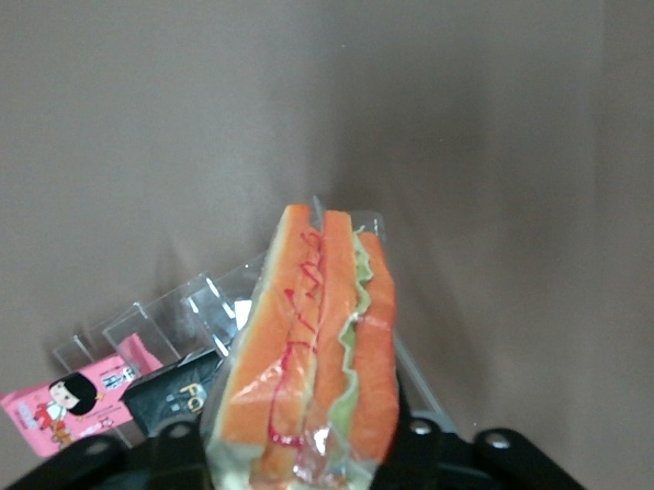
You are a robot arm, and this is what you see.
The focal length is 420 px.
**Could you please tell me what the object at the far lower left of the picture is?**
It is a pink packet with a cartoon character with black hair printed on it.

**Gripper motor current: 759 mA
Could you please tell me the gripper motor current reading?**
It is 759 mA.

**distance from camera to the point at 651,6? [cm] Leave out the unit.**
32.0

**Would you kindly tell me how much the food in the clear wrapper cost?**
I'm sorry, but I can't tell its price from the photo.

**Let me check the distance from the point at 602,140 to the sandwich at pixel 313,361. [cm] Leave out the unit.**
34.2

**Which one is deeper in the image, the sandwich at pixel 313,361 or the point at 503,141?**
point at 503,141

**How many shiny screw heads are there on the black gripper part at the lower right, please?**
Two, as far as I can see.

